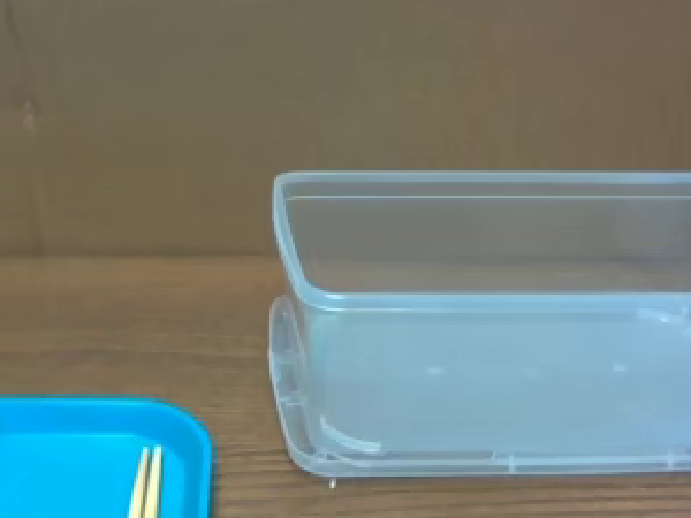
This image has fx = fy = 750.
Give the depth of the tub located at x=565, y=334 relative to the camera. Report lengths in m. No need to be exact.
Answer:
0.37 metres
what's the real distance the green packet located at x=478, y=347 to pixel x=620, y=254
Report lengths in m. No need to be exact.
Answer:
I can't answer that: there isn't a green packet in the photo.
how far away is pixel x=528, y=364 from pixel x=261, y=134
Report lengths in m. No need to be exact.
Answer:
0.31 metres
